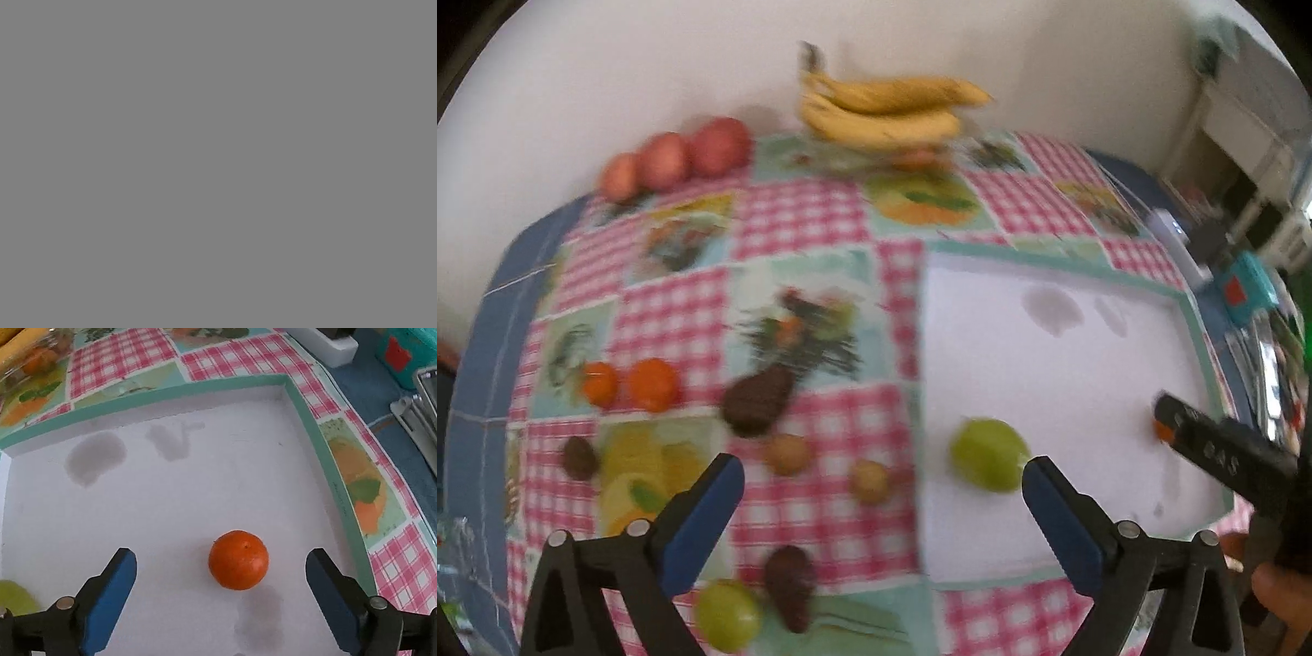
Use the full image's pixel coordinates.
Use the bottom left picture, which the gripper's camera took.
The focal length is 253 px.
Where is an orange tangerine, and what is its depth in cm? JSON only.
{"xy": [239, 560], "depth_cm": 13.7}
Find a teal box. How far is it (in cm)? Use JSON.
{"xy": [413, 350], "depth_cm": 19.7}
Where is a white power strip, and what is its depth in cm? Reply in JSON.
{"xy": [314, 333], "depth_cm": 23.6}
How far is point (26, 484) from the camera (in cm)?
18.7
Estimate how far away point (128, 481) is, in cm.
18.8
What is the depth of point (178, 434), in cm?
20.4
